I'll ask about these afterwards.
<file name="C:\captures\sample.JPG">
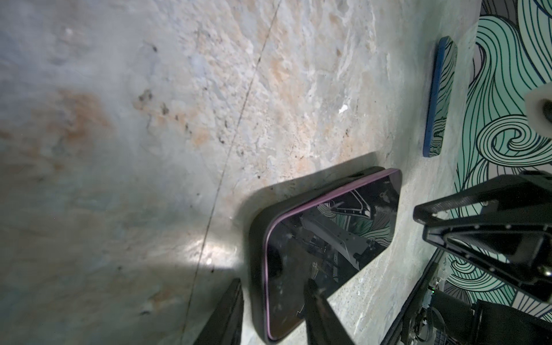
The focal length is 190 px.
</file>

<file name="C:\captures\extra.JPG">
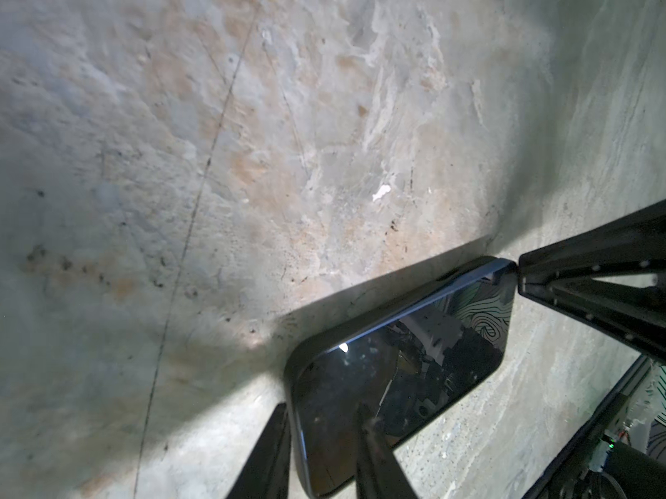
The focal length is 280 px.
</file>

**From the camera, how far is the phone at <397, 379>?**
Close to 12.8 centimetres.

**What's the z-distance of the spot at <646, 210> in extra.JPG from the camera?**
Maybe 13.8 centimetres.

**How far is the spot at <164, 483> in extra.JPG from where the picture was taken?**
Around 9.2 centimetres.

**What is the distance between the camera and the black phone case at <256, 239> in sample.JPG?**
Around 9.2 centimetres.

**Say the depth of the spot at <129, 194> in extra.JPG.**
Around 7.8 centimetres.

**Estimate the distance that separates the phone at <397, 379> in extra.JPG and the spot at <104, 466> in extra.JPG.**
About 11.1 centimetres, straight-line.

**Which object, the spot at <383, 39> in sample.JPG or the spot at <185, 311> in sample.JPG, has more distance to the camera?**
The spot at <383, 39> in sample.JPG, it's more distant.

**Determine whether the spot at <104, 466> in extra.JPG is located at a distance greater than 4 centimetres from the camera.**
yes

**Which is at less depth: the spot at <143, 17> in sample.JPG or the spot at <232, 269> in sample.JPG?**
The closer one is the spot at <143, 17> in sample.JPG.

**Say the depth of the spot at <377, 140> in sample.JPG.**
17.7 centimetres.

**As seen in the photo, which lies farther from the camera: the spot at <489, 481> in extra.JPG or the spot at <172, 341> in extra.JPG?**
I'd go with the spot at <489, 481> in extra.JPG.

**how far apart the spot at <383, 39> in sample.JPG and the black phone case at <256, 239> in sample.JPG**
About 18.1 centimetres, straight-line.

